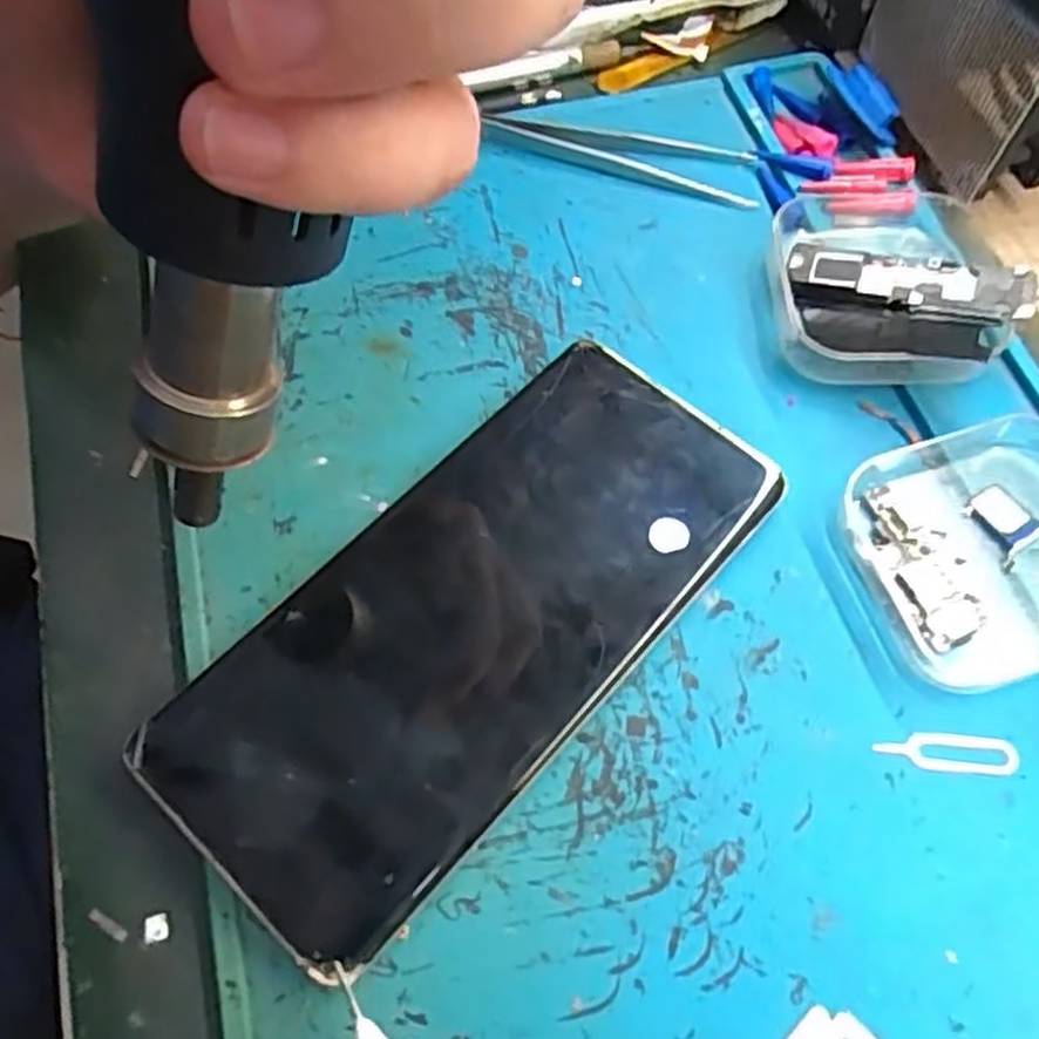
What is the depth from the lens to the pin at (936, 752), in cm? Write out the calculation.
Edge pixels: (871, 748), (1019, 760)
True size parallel to the image plane: about 3.5 cm
Apparent size = sqrt((1019 - 871)^2 + (760 - 748)^2) = 148 px
Focal length: about 880 px
Distance = focal length * true size / apparent size = 880 * 3.5 / 148 = 20.8 cm
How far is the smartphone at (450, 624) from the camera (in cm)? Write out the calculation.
Edge pixels: (221, 877), (728, 433)
True size parallel to the image plane: about 16.8 cm
Apparent size = sqrt((728 - 221)^2 + (877 - 433)^2) = 674 px
Distance = focal length * true size / apparent size = 880 * 16.8 / 674 = 21.9 cm
